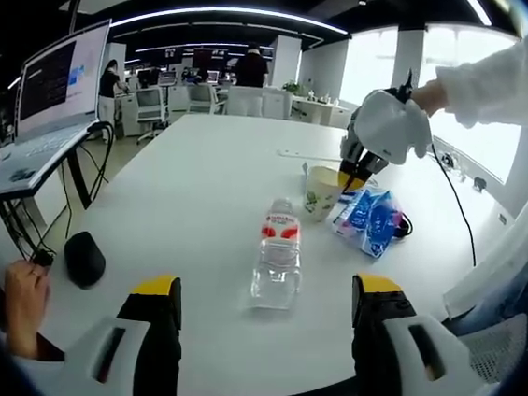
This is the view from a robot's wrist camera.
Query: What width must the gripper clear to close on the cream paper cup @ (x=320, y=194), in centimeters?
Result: 6.0 cm
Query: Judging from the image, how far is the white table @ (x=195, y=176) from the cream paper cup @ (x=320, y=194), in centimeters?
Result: 28.1 cm
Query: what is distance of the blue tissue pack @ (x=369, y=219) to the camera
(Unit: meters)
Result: 0.302 m
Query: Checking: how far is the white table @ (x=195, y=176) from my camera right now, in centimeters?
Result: 43.3 cm
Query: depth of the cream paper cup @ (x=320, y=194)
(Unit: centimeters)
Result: 31.2 cm
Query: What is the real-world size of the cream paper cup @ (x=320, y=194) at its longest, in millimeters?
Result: 98 mm
